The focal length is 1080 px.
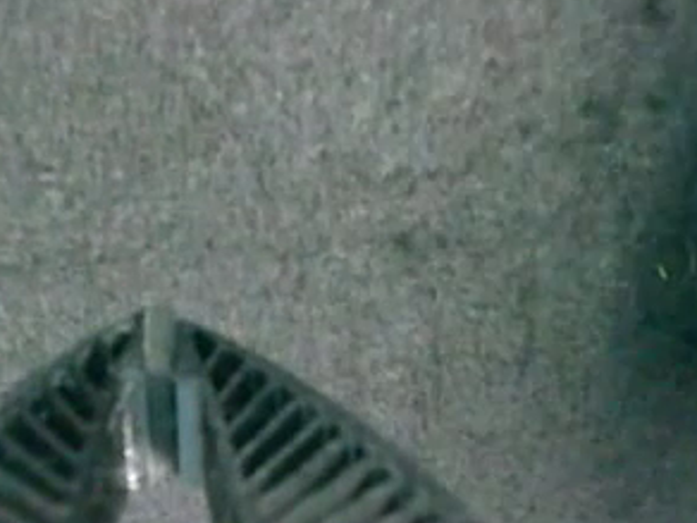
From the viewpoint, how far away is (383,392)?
0.735 ft

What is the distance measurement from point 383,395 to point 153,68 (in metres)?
0.081

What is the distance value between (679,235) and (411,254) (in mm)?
51

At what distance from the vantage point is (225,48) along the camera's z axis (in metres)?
0.193

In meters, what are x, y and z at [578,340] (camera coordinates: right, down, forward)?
(0.046, 0.016, 0.222)

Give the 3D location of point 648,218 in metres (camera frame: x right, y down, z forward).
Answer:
(0.057, -0.008, 0.212)

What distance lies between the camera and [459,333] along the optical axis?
22.0cm

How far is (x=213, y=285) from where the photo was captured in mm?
211

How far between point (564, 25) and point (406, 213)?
4.5 centimetres

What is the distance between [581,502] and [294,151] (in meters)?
0.098

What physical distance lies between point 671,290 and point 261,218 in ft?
0.268

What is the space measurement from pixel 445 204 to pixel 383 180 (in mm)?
13

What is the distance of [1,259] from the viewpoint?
0.207 m

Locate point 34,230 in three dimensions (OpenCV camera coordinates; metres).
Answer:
(-0.060, -0.006, 0.205)

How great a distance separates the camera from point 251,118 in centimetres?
19.9

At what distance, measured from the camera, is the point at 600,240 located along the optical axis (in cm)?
21.3

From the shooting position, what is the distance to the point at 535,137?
0.669 ft

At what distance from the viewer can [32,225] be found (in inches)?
8.06
